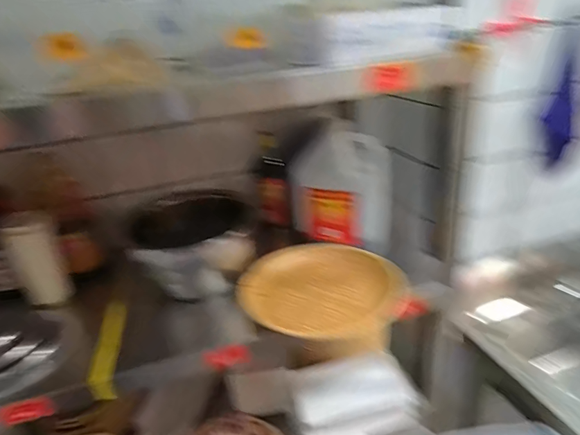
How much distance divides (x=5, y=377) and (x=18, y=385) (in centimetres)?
2.4

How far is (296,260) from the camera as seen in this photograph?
2.797 ft

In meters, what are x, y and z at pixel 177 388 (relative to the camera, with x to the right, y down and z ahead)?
(-0.283, 0.430, 1.006)

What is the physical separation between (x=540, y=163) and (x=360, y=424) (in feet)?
2.602

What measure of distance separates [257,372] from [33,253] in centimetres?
58.7

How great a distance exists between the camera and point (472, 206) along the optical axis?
1.062 m

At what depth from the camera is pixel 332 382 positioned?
1.001 meters

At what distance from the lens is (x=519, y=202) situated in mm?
1094

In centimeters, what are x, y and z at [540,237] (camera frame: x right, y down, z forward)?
(74.3, 6.1, 119.1)

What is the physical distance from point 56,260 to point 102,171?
0.225 m

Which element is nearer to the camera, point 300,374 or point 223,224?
point 223,224

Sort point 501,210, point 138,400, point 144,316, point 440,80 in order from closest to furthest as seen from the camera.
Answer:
point 440,80, point 144,316, point 138,400, point 501,210

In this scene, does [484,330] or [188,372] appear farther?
[484,330]

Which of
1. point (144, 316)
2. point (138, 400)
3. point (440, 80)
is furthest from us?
point (138, 400)

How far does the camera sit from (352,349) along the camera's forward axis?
3.439ft

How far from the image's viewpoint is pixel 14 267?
85.3cm

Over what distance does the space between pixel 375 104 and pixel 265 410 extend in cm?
83.7

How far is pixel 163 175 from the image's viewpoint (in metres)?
1.195

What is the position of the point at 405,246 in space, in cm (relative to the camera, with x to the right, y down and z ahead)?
(31.7, 7.9, 110.6)

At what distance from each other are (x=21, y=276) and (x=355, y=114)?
0.879m

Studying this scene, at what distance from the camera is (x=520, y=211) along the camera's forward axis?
1.116 meters

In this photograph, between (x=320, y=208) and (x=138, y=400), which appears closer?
(x=320, y=208)

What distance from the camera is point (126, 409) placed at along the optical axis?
3.197 feet
